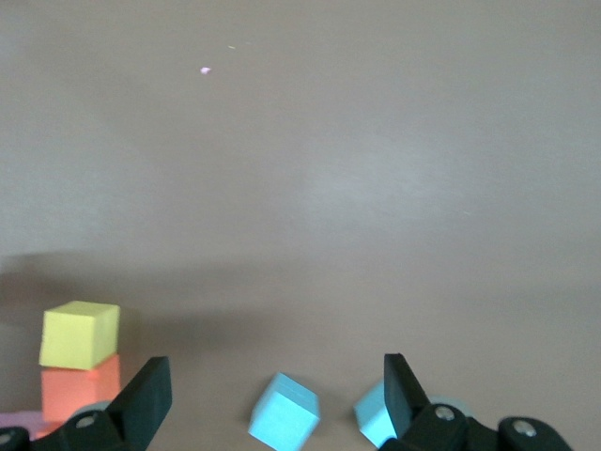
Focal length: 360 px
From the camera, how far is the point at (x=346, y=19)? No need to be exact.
~0.48 meters
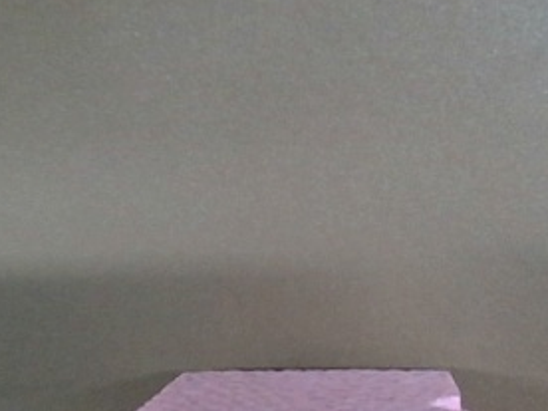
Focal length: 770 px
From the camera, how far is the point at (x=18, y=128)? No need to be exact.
~0.19 meters
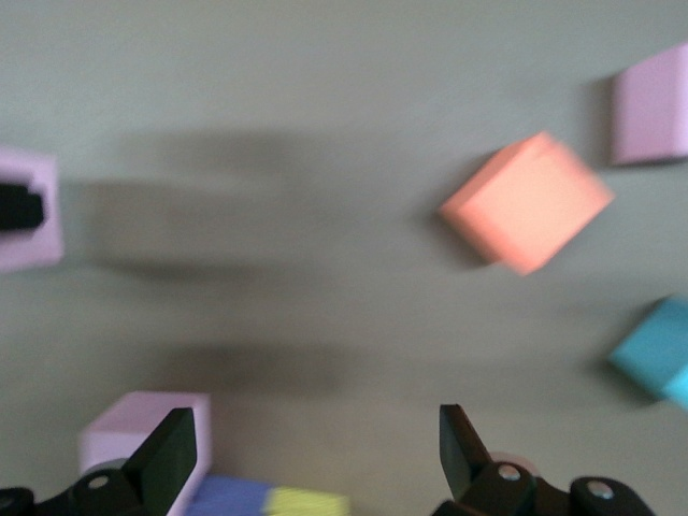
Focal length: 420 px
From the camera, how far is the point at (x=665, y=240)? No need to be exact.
~0.31 meters
